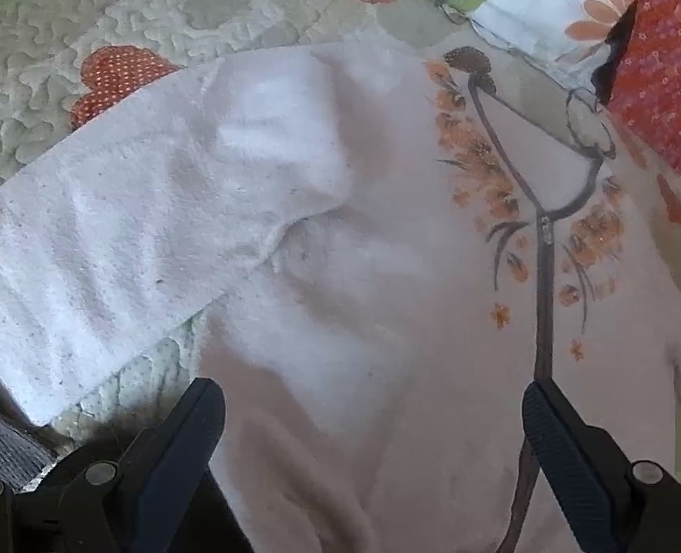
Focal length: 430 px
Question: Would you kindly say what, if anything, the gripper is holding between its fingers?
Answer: The gripper does not appear to be holding anything, as its fingers are open over the pale garment.

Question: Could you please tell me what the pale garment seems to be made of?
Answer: It seems to be made of a soft, fleecy fabric.

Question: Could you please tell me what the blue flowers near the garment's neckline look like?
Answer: The flowers are orange, not blue.

Question: Could you estimate how far the pale sweater at pixel x=380, y=327 is from the camera? Reply in plain English.
Answer: 248 mm or so.

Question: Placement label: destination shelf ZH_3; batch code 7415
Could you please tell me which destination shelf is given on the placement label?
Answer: The destination shelf is ZH_3.

